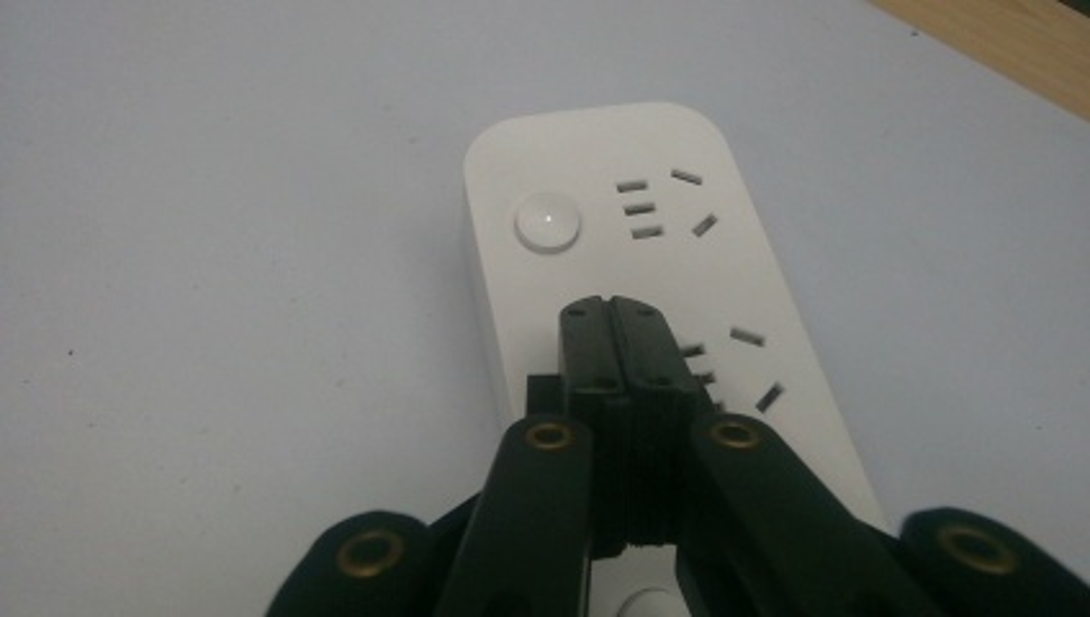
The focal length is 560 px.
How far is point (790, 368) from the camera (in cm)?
11.9
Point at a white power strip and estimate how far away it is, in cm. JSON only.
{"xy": [618, 258], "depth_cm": 12.4}
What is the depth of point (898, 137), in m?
0.19
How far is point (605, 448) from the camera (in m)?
0.07
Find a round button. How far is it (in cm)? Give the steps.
Position in the image: (546, 222)
Endpoints: (515, 223), (579, 223)
Apparent span = 579 - 515 = 64 px
True span ≈ 1.4 cm
Distance = focal length · true span / apparent span = 560 · 1.4 / 64 = 12.2 cm
